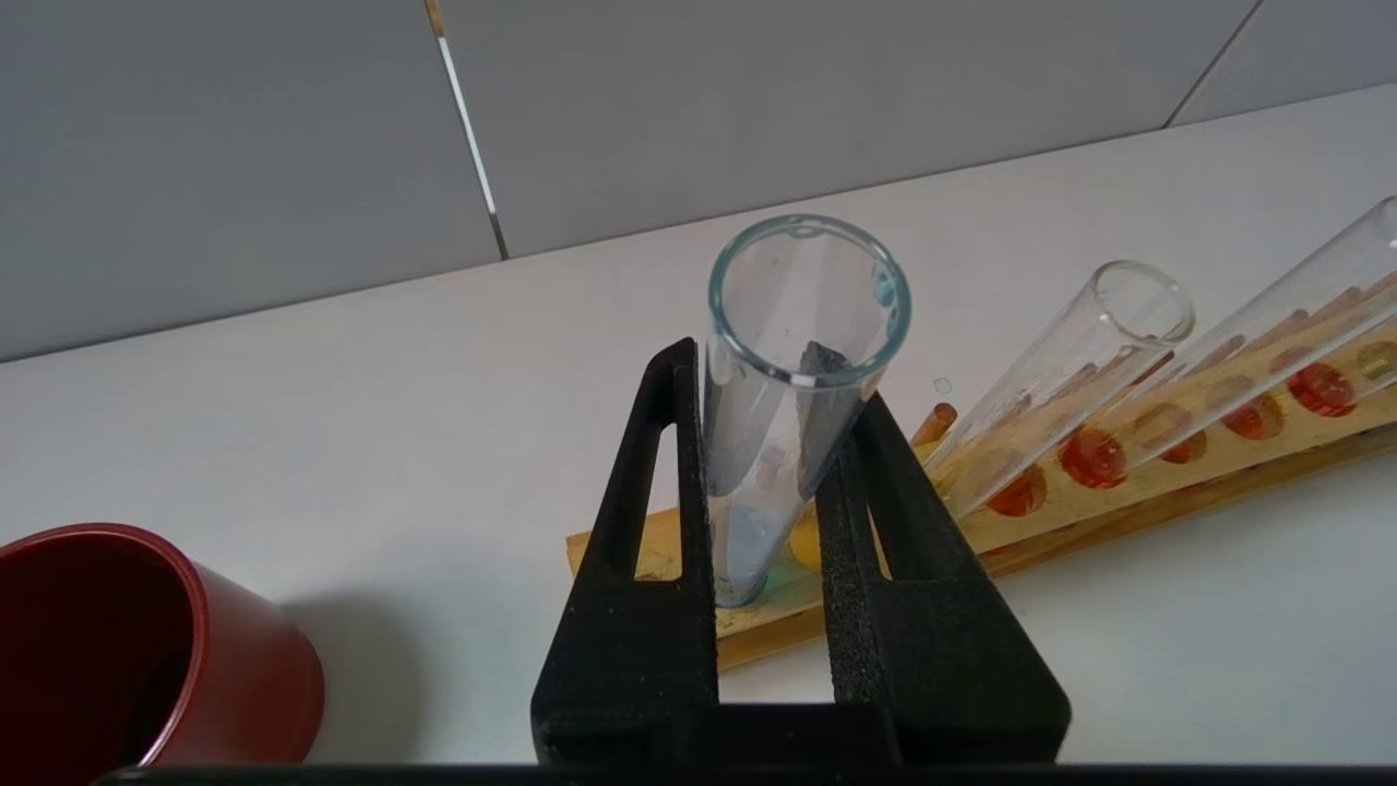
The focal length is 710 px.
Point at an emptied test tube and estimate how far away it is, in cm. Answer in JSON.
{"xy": [1118, 358], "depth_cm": 12.0}
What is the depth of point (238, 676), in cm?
19.3
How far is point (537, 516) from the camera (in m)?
0.29
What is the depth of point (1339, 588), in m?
0.29
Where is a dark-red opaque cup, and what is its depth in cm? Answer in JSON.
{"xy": [157, 664], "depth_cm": 25.2}
